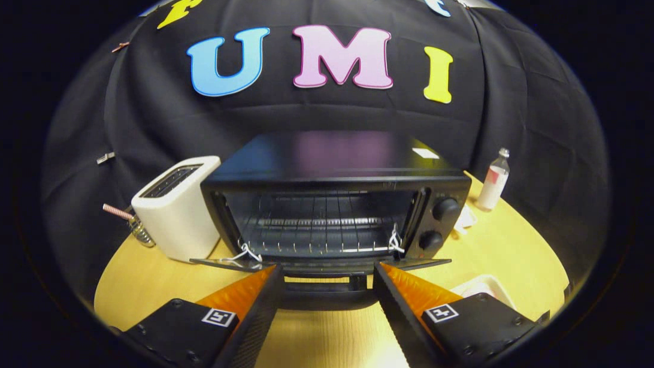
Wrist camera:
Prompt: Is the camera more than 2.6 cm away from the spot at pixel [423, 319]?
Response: yep

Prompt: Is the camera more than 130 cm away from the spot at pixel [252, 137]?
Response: nope

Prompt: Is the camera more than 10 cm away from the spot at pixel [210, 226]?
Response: yep

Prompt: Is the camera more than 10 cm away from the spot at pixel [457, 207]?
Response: yep

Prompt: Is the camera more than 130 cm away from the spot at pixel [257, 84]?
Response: nope

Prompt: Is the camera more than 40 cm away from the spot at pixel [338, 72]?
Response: yep

